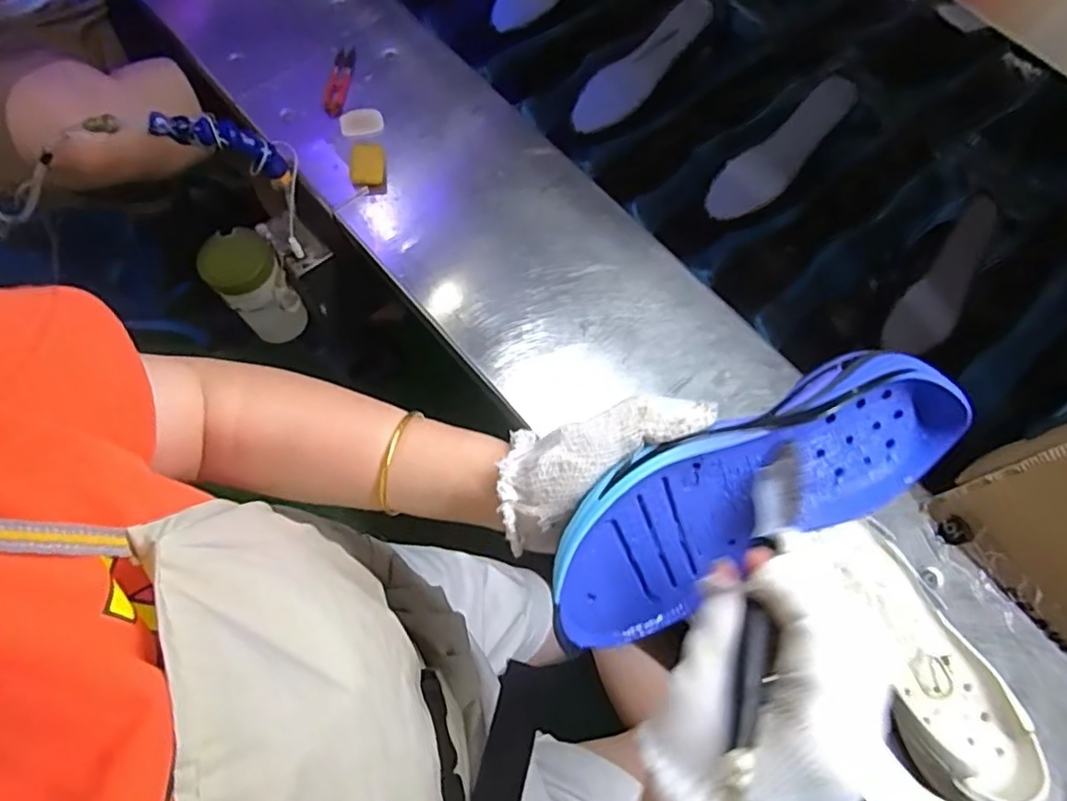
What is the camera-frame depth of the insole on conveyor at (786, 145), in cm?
70.3
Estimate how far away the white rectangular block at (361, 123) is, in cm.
69.0
